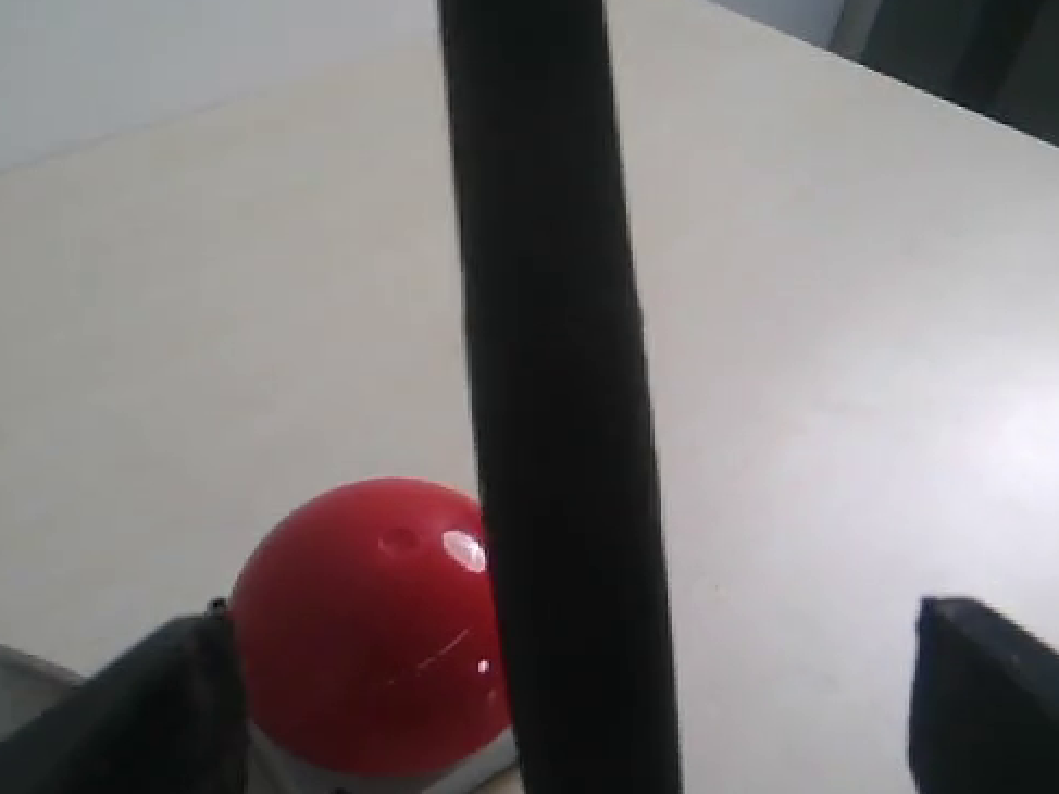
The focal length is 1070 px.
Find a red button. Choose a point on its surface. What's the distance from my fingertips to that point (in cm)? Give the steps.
Where the fingertips would meet: pixel (579, 683), depth ≈ 12.0 cm
Red button: pixel (362, 610), depth ≈ 27.5 cm
Forward = object depth - fingertip depth = 27.5 - 12.0 = 15.5 cm
Right of the fingertips ≈ -5.4 cm
Down from the fingertips ≈ 2.3 cm
Total distance = √(forward² + right² + down²) = √(15.5² + (-5.4)² + 2.3²) = 16.6 cm
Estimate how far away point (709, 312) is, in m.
0.522
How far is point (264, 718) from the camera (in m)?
0.277
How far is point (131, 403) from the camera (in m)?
0.412
